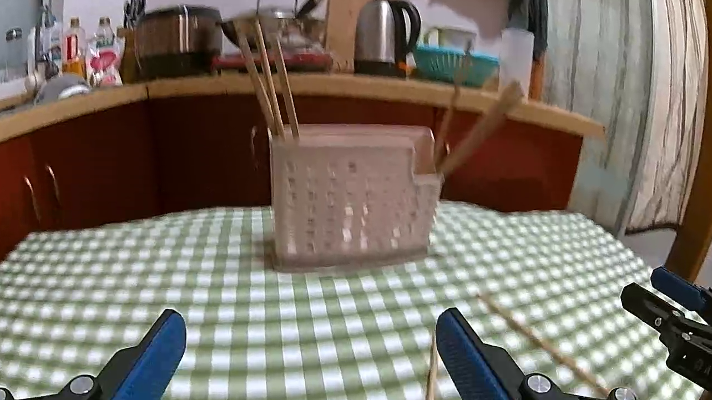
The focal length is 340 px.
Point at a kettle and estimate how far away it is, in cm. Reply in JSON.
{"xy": [384, 38], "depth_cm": 79.1}
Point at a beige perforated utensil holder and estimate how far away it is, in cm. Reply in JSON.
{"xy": [356, 193], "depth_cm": 33.3}
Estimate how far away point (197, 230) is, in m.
0.450
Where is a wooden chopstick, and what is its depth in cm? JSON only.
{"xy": [489, 300], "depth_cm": 32.3}
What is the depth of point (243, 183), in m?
0.842
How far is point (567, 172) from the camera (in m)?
0.621
